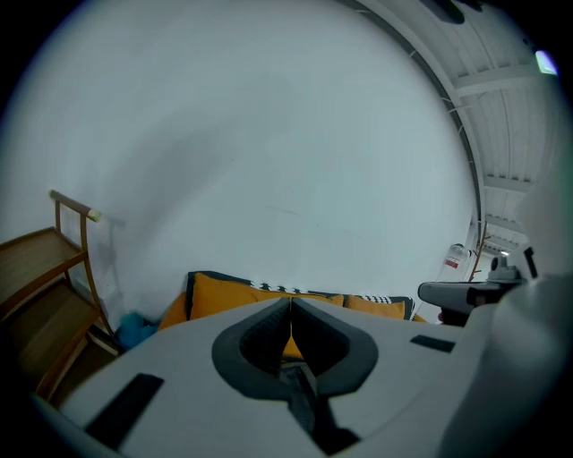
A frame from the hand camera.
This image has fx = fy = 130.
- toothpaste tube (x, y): No toothpaste tube visible
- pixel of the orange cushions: (223, 295)
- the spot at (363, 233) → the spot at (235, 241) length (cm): 54
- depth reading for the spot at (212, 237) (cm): 41
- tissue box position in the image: Not in view
